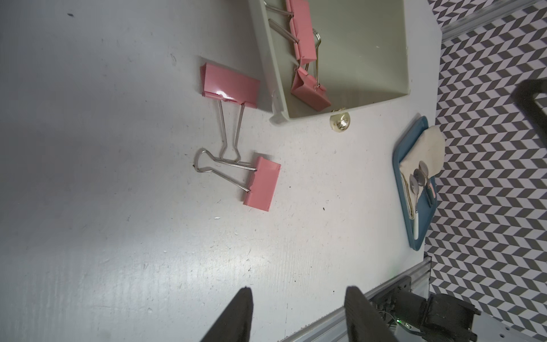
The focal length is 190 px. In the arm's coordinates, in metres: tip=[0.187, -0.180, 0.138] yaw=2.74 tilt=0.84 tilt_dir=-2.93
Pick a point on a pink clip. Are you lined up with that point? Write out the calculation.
Pink clip: pixel (312, 94)
Where the gripper would land if lowered straight down: (289, 291)
Error right in the image ≈ 0.109 m
Error up in the image ≈ 0.144 m
Image right, in the arm's axes = (cos(yaw), sin(yaw)) = (cos(2.74), sin(2.74)) = (-0.920, 0.391)
Image up, in the arm's axes = (-sin(yaw), cos(yaw)) = (-0.391, -0.920)
Move = error right × image right + error up × image up = 0.109 × (-0.920, 0.391) + 0.144 × (-0.391, -0.920) = (-0.157, -0.090) m
New position = tip + move = (0.187, -0.180) + (-0.157, -0.090) = (0.030, -0.270) m
Length of the move = √((-0.157)² + (-0.090)²) = 0.181 m
Lined up (within 0.02 m)? 0.181 ≥ 0.02, so no
